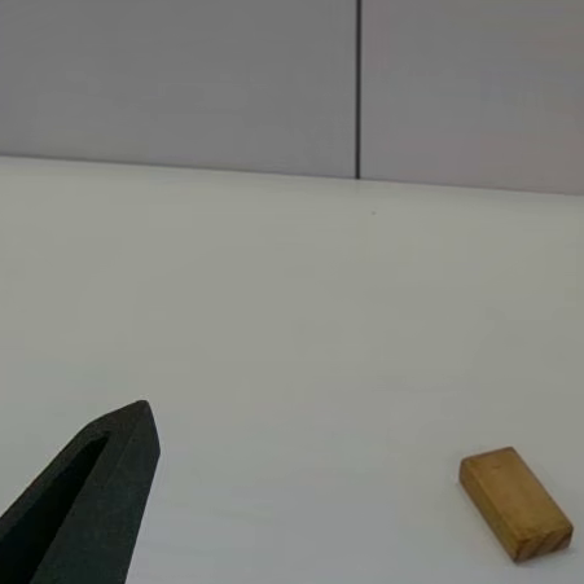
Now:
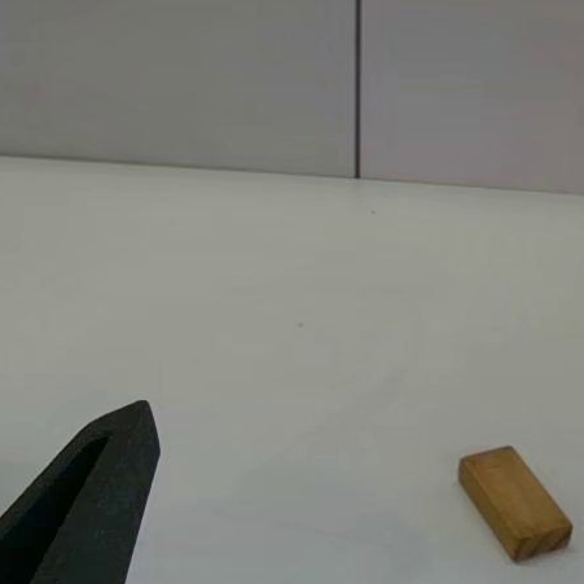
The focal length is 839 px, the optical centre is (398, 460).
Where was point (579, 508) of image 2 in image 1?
[580, 509]
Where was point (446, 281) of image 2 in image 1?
[445, 282]
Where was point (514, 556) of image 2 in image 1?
[515, 557]
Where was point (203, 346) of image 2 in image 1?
[203, 346]
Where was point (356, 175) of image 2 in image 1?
[357, 175]
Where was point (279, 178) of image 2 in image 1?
[278, 178]
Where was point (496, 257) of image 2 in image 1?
[496, 257]
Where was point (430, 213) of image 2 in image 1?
[430, 213]
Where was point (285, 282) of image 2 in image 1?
[285, 283]
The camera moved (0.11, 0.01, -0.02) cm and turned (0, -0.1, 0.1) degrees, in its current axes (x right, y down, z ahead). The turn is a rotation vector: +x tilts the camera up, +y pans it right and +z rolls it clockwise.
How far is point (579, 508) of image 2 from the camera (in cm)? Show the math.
Same point in image 1: (580, 509)
Lens distortion: small
Without the rotation = (580, 509) rotated by (0, 0.1, -0.1) degrees = (582, 509)
Disparity in x = 582 - 579 = 3 px, too small to triangulate
Estimated depth ≈ 38.9 cm
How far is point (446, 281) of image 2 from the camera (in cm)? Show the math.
Same point in image 1: (445, 282)
Lens distortion: small
Without the rotation = (445, 282) rotated by (0, 0.1, -0.1) degrees = (446, 282)
Disparity in y = 282 - 281 = 1 px, too small to triangulate
Estimated depth ≈ 55.8 cm
